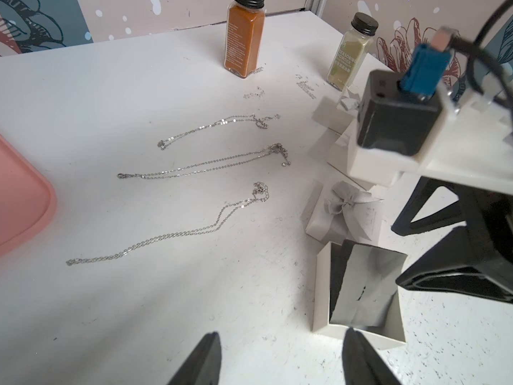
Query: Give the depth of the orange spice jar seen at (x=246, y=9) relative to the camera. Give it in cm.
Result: around 32.6 cm
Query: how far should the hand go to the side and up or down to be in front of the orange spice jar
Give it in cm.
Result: 4.8 cm left; 16.0 cm up
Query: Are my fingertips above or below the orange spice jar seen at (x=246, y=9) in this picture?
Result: below
